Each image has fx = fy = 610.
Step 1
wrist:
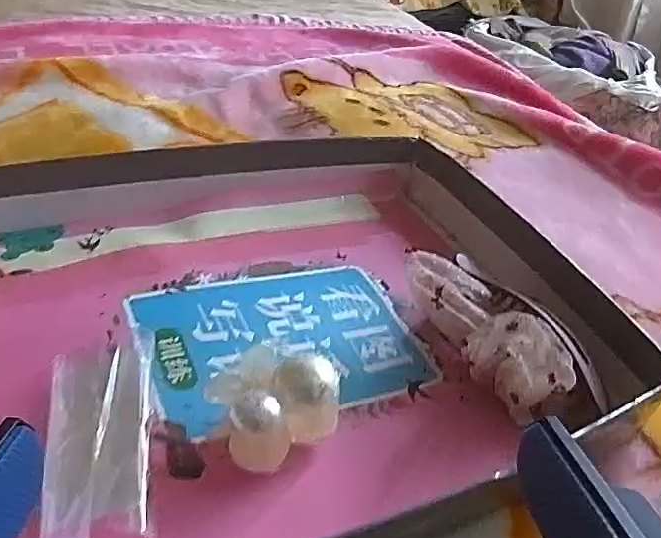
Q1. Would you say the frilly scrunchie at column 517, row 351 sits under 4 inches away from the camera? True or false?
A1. False

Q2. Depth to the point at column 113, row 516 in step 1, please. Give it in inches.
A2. ~6.5 inches

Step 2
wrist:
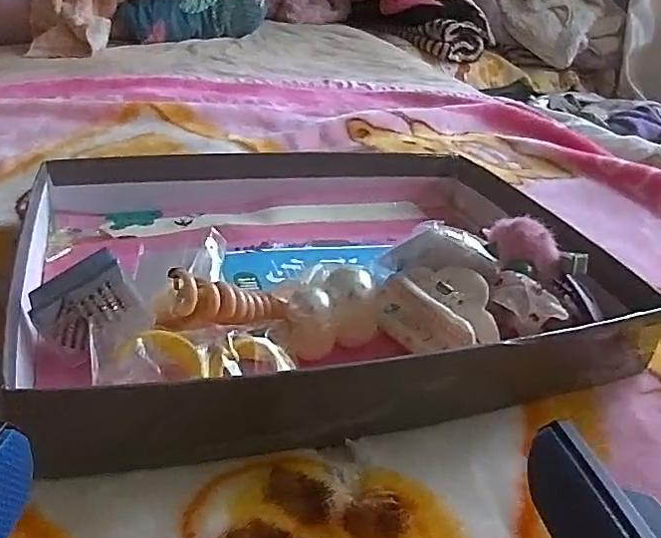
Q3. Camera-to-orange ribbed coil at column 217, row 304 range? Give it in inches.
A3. ~9.6 inches

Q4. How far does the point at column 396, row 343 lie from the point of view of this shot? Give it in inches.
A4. ~11.2 inches

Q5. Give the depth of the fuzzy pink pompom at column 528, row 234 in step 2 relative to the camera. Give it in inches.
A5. ~11.5 inches

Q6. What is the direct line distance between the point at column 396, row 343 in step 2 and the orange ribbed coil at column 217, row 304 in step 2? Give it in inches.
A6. ~3.5 inches

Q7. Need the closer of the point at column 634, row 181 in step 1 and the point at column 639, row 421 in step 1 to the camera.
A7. The point at column 639, row 421 in step 1

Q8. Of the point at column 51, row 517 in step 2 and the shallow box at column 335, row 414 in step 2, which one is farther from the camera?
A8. The shallow box at column 335, row 414 in step 2

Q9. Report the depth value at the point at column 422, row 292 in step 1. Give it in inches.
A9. ~10.1 inches

